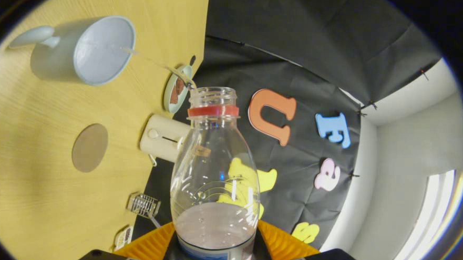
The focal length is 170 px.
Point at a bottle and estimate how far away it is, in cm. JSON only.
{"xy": [214, 193], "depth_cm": 9.3}
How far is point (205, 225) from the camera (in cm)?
9.4
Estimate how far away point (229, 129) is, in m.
0.101
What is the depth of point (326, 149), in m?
1.072
